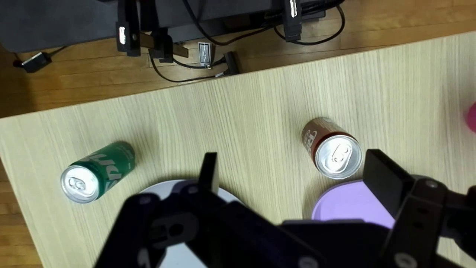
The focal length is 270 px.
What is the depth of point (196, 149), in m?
0.444
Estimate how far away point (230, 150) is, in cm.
44.0
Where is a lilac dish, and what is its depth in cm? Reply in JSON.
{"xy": [347, 205], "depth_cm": 44.0}
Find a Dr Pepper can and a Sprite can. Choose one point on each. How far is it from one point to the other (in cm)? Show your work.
Dr Pepper can: pixel (329, 149), depth ≈ 32.3 cm
Sprite can: pixel (98, 173), depth ≈ 35.7 cm
Gap in the image plane ≈ 29.2 cm
Depth gap = 35.7 - 32.3 = 3.4 cm
Distance = sqrt(gap in the image plane^2 + depth gap^2) = sqrt(29.2^2 + 3.4^2) = 29.4 cm
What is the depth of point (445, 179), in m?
0.422
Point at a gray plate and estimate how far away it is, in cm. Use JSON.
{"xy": [178, 257], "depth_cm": 48.3}
